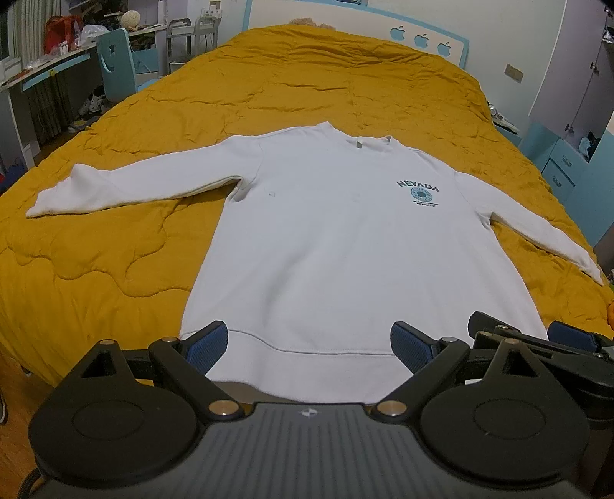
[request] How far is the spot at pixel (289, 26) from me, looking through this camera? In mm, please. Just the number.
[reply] 1364
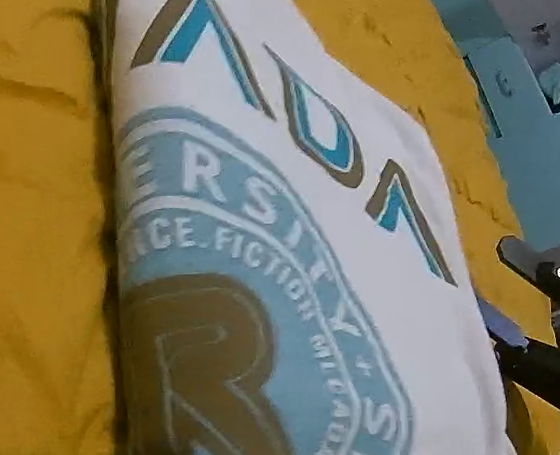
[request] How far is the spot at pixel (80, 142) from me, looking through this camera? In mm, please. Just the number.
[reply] 201
